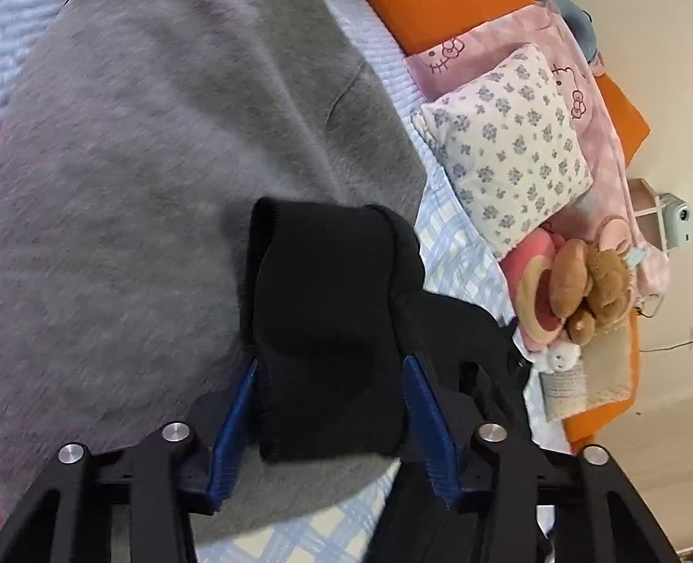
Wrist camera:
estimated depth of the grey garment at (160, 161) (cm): 9
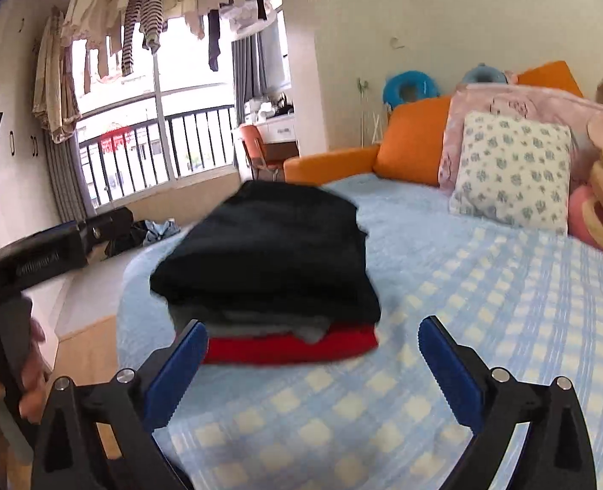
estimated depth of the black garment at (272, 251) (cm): 27
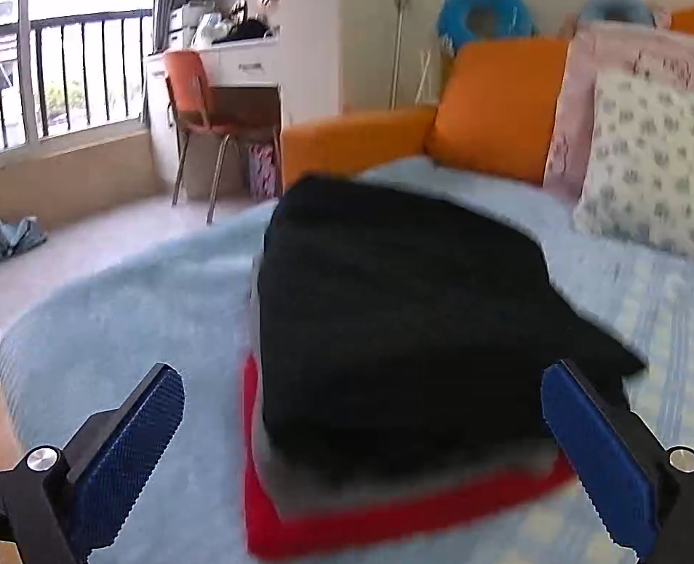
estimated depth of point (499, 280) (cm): 33
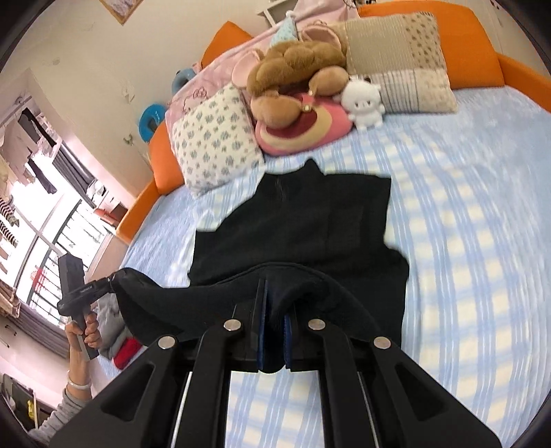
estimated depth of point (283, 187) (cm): 53
